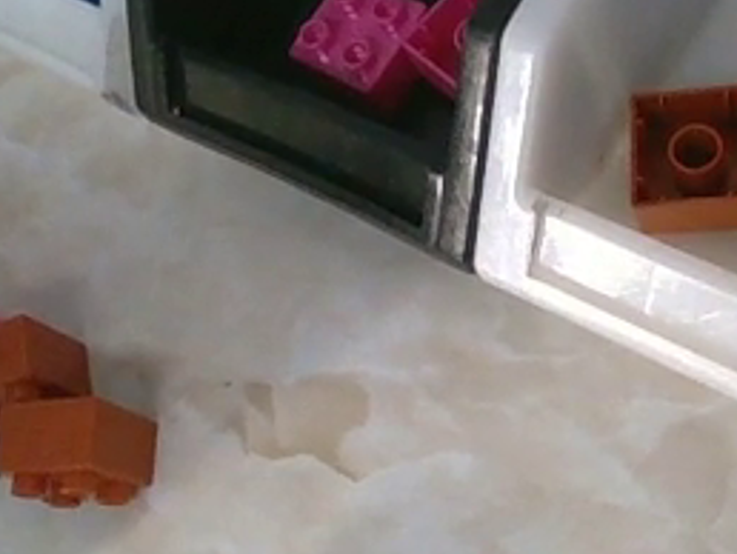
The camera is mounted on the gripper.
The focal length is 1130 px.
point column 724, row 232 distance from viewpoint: 28.7 cm
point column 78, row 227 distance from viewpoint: 37.1 cm
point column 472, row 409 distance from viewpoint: 30.0 cm
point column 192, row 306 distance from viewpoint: 34.4 cm
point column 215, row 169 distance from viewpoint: 35.8 cm
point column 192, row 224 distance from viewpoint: 35.4 cm
